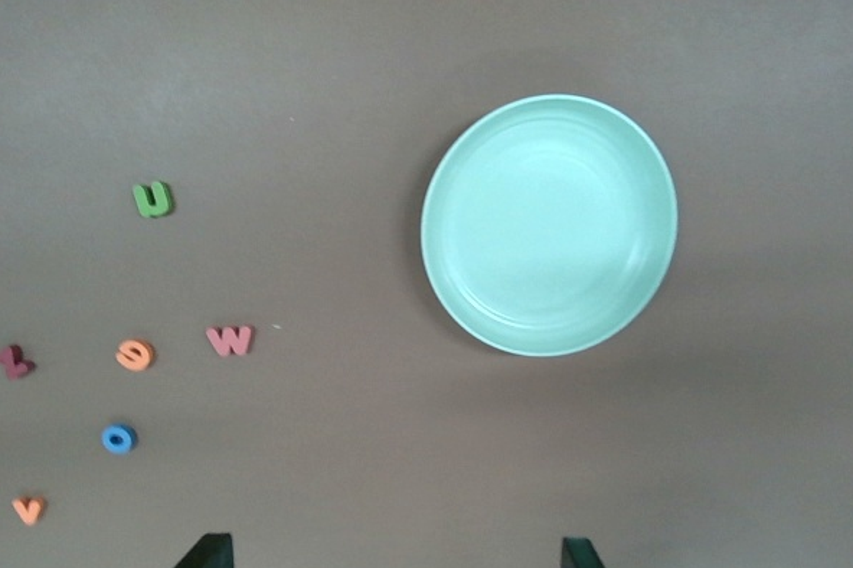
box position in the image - no box in view
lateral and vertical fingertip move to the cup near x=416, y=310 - not visible
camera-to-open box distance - not found
pixel of the green plate - x=549, y=224
